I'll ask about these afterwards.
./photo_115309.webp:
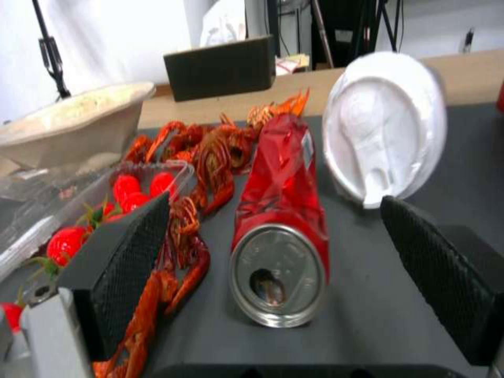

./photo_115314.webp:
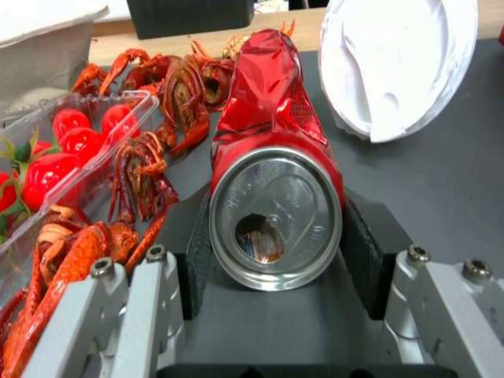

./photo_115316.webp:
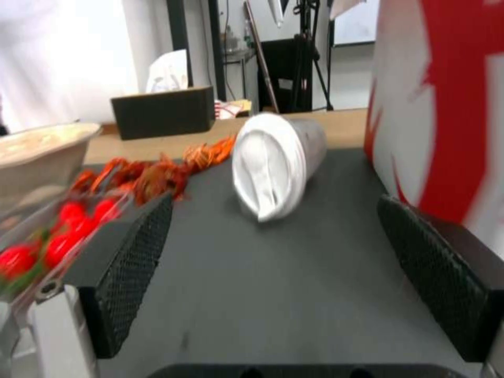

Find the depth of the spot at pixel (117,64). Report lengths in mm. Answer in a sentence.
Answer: The spot at pixel (117,64) lies at roughly 654 millimetres from the camera.
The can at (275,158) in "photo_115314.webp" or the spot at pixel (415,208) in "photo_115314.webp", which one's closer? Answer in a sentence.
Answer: Looking at the spot at pixel (415,208) in "photo_115314.webp" and the can at (275,158) in "photo_115314.webp", what sits nearer the lens is the can at (275,158) in "photo_115314.webp".
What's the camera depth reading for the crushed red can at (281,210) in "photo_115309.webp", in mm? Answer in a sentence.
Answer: Judging by eye, the crushed red can at (281,210) in "photo_115309.webp" is 143 millimetres from the camera.
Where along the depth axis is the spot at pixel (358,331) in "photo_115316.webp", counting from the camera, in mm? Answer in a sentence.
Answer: Judging by eye, the spot at pixel (358,331) in "photo_115316.webp" is 179 millimetres from the camera.
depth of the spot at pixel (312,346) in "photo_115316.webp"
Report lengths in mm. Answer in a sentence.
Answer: The spot at pixel (312,346) in "photo_115316.webp" has a depth from the camera of 174 millimetres.
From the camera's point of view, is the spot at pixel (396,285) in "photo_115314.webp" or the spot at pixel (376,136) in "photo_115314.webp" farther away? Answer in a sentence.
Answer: Of the pair the spot at pixel (376,136) in "photo_115314.webp" and the spot at pixel (396,285) in "photo_115314.webp", the one farther out is the spot at pixel (376,136) in "photo_115314.webp".
